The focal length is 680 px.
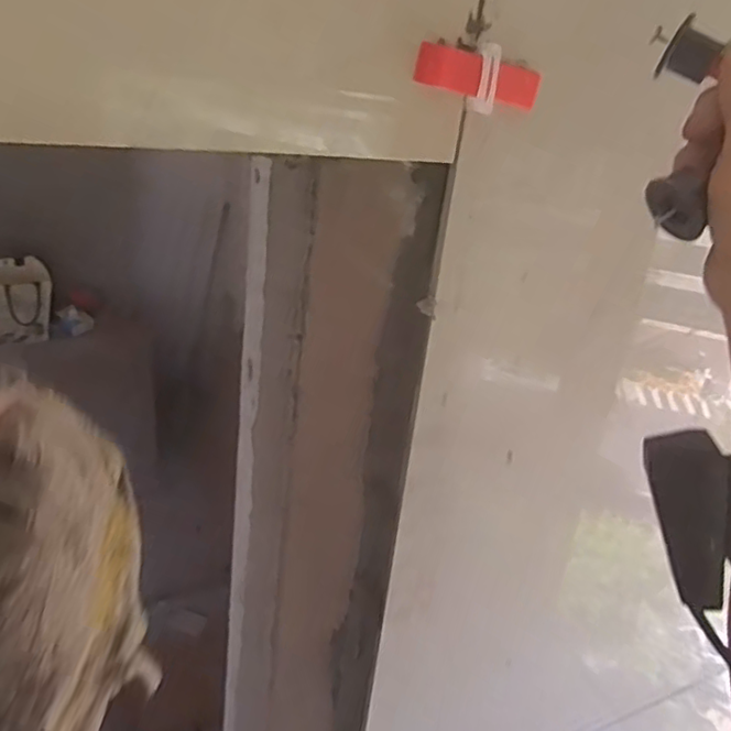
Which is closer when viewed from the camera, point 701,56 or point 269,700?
point 701,56

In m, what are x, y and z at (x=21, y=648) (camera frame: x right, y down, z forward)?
(-0.105, 0.086, 0.228)

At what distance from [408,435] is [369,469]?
5.4 cm

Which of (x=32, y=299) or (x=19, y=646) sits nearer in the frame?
(x=19, y=646)

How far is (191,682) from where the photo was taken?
2168mm

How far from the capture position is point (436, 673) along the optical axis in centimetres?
58.1

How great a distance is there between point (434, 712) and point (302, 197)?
1.473 feet

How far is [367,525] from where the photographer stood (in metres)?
0.503

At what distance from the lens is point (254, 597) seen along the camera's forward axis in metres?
0.801

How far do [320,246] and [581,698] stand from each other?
51.2cm

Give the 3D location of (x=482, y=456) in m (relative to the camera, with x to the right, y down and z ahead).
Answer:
(0.088, 0.064, 0.507)

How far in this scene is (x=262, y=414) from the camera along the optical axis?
716mm

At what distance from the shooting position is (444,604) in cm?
54.1

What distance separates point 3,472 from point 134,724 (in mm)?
2187

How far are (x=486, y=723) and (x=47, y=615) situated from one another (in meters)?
0.531

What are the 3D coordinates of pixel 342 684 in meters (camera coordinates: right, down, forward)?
(-0.015, 0.248, 0.572)

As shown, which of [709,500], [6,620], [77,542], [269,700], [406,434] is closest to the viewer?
[6,620]

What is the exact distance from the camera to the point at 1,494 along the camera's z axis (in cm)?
21.7

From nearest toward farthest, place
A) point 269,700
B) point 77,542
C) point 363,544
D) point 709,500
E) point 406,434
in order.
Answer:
point 77,542 < point 709,500 < point 406,434 < point 363,544 < point 269,700

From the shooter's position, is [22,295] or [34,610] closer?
[34,610]

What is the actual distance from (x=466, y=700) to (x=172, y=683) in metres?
1.799

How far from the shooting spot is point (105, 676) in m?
0.294

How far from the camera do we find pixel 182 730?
83.31 inches
